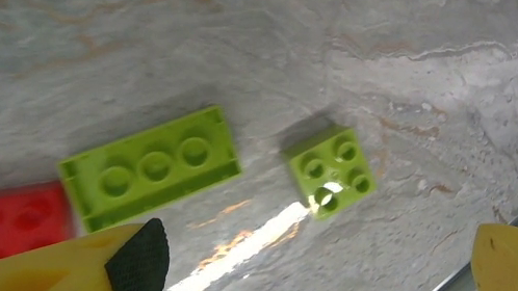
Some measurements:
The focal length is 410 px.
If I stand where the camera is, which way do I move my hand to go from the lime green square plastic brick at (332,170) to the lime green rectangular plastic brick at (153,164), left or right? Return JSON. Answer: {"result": "left"}
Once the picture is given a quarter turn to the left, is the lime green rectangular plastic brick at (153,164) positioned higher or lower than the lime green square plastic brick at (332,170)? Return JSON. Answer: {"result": "lower"}
